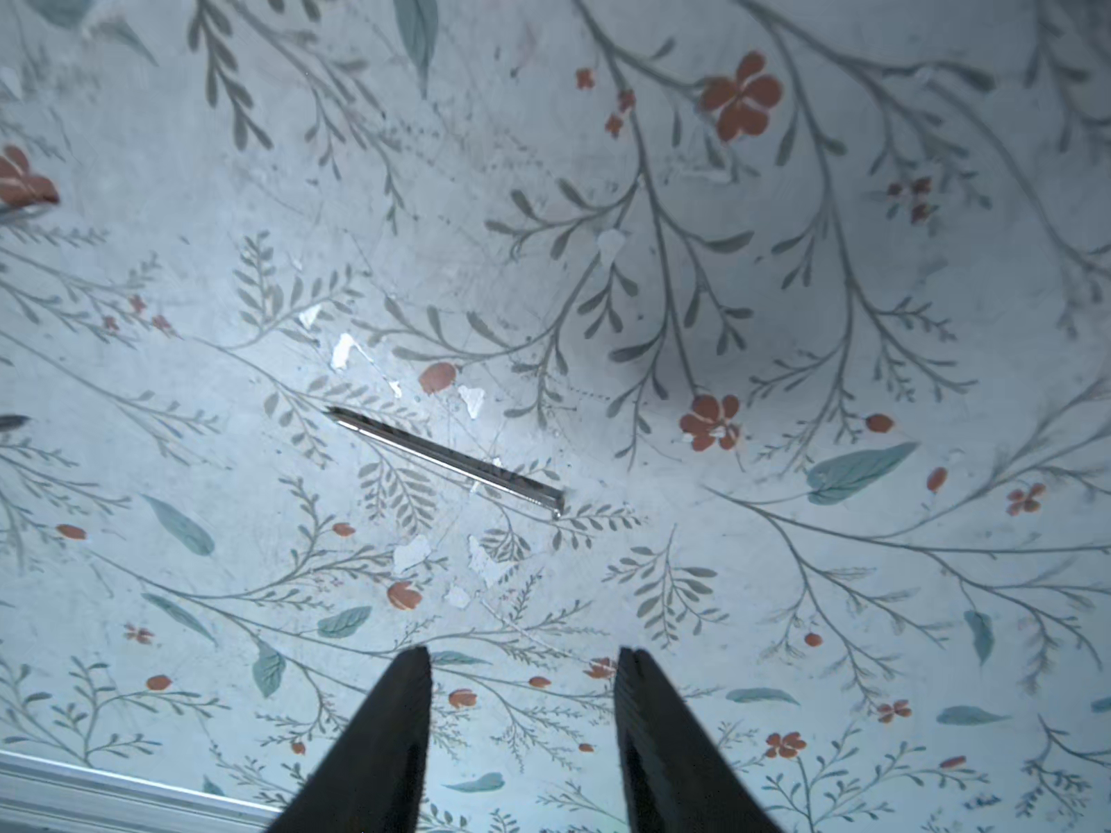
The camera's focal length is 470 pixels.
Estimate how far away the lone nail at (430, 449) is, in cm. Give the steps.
Actual span ≈ 7.5 cm
Edges: (331, 407), (563, 506)
Span in the image = √((563 − 331)² + (506 − 407)²) = 252 px
Depth = focal length × actual span / span in the image = 470 × 7.5 / 252 = 14.0 cm
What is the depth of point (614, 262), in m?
0.118
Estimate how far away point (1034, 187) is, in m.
0.112
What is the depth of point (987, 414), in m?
0.138
